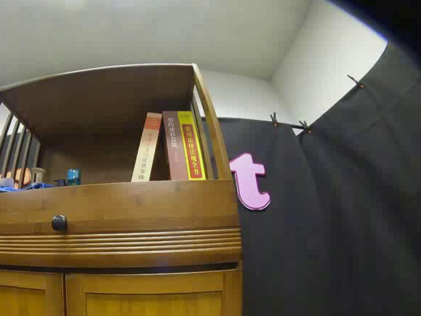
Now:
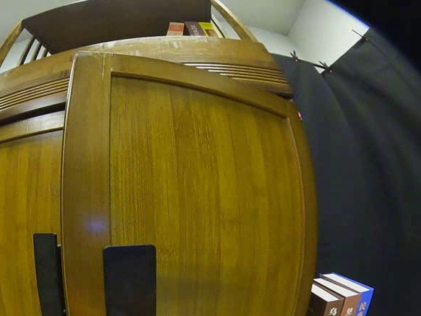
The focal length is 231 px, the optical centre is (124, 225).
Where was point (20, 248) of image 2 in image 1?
out of view
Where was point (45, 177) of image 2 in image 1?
out of view
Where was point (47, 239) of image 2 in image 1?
out of view
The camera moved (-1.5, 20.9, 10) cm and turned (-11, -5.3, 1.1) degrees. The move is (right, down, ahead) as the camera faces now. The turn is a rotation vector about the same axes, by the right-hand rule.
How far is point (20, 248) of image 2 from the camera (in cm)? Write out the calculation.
Match in image 1: out of view, so can't triangulate
Depth ≈ 31.5 cm
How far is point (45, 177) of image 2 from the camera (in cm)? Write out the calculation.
Match in image 1: out of view, so can't triangulate
Depth ≈ 30.2 cm
